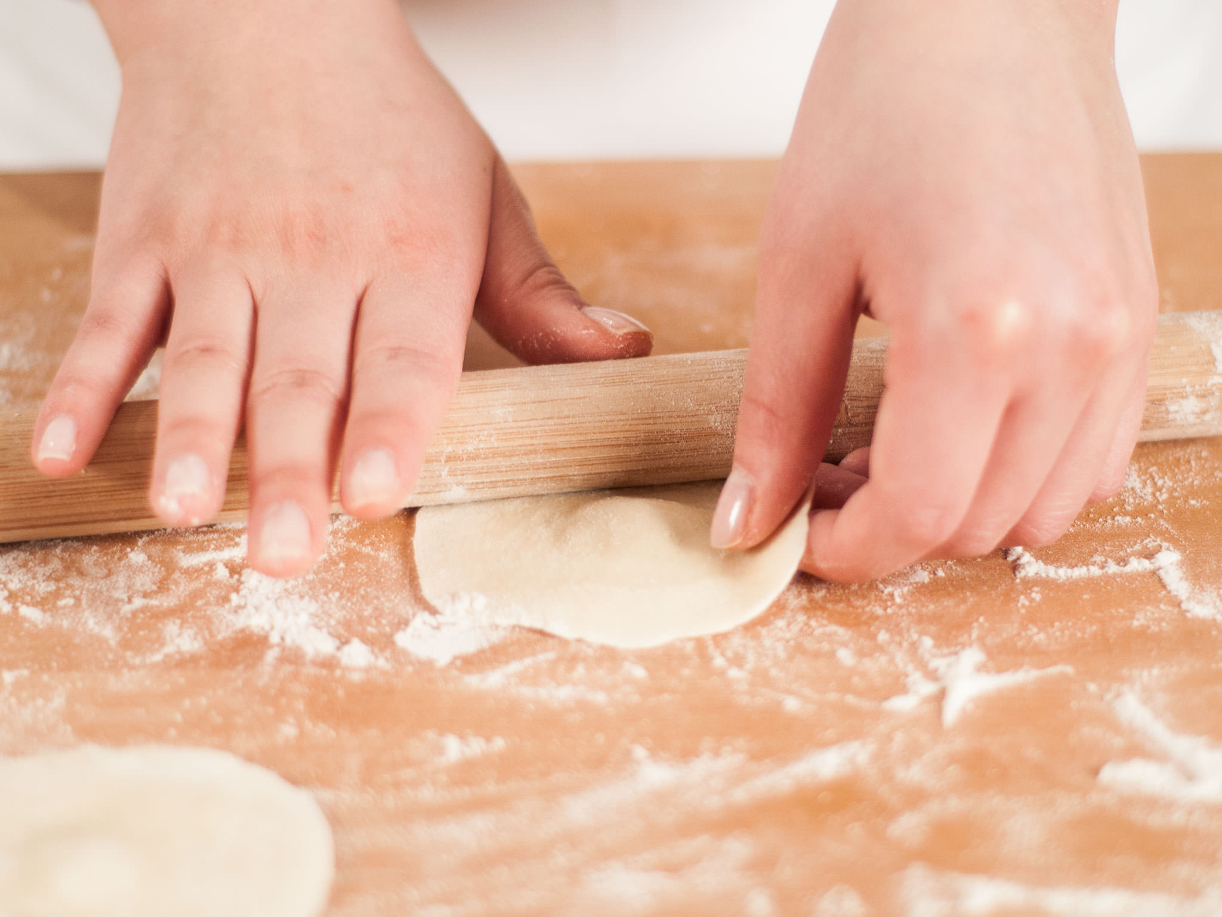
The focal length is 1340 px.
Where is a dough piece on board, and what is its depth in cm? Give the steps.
Position in the image: (602, 563)
Edges: (416, 555), (793, 570)
Apparent size = √((793 − 416)² + (570 − 555)²) = 377 px
Real size ≈ 7.3 cm
Distance from the camera = focal length × real size ÷ apparent size = 1340 × 7.3 ÷ 377 = 25.9 cm
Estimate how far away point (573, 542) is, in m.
0.265
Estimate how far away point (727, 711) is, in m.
0.232
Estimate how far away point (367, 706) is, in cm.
23.4
